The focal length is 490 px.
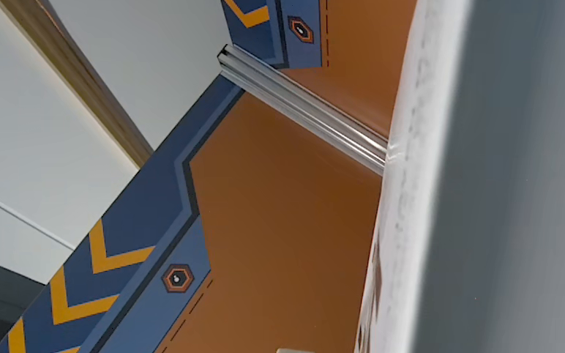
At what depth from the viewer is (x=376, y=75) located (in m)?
0.726

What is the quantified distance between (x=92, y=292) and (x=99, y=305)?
0.021m

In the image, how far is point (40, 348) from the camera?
0.801 metres

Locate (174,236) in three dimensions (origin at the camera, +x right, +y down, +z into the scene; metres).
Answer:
(-0.156, 0.093, 0.851)

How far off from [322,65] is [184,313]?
41.2cm

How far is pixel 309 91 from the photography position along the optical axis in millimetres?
890

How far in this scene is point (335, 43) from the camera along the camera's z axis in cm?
73.9

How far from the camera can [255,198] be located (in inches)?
34.02

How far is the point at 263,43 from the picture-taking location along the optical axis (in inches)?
34.33

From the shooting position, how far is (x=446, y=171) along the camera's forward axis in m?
0.054

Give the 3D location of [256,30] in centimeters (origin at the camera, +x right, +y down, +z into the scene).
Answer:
(-2.6, -20.6, 85.2)

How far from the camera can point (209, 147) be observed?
2.969 feet

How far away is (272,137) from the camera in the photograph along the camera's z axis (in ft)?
2.966

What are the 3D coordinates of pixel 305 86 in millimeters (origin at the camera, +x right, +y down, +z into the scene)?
(50, -139, 889)

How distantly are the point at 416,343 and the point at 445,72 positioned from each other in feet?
0.098
